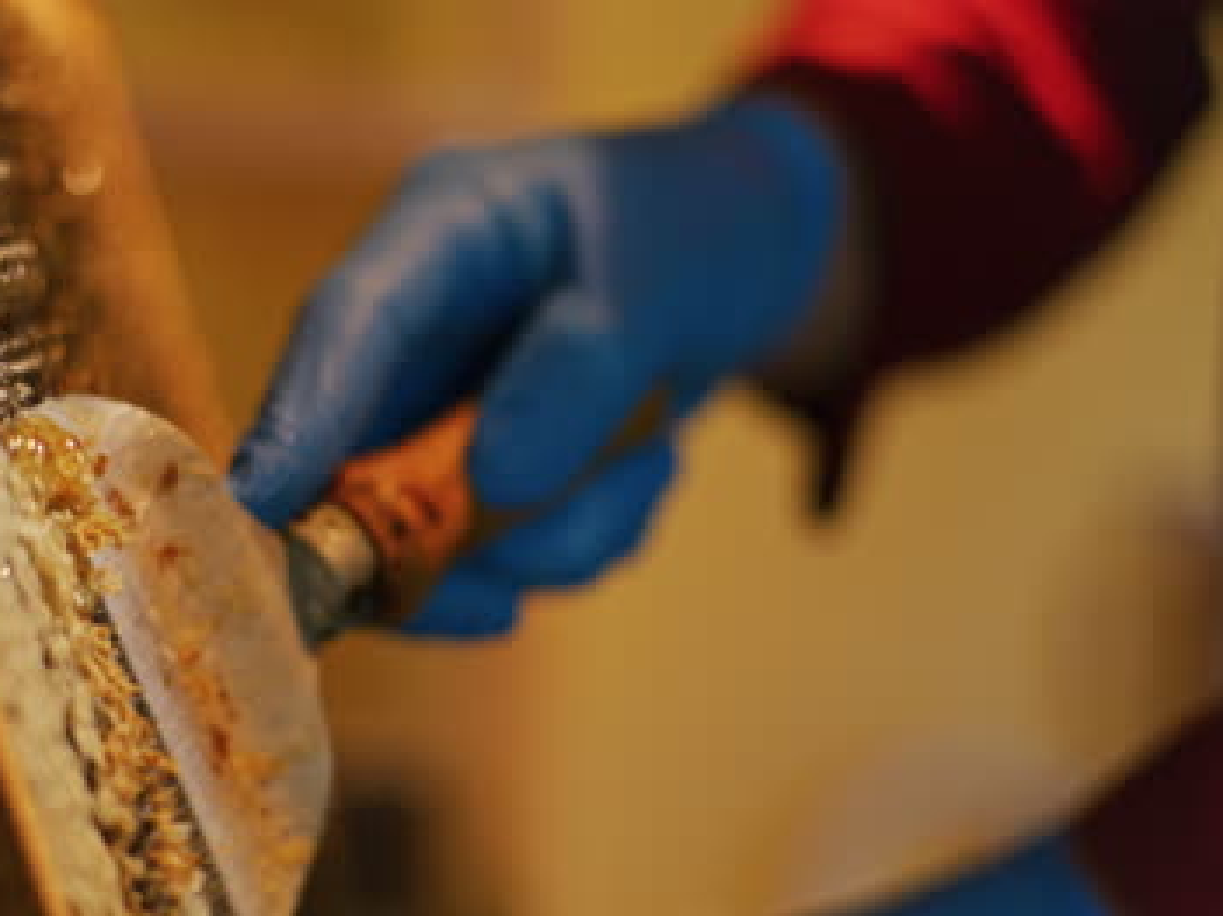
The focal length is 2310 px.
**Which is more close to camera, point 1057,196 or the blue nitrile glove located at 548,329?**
Pretty sure it's the blue nitrile glove located at 548,329.

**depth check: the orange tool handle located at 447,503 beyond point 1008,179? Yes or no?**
no

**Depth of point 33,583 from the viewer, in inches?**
Estimated at 16.9 inches.

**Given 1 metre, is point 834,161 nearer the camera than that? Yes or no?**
yes

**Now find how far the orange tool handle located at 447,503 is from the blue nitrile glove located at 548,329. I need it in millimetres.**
Around 93 millimetres.

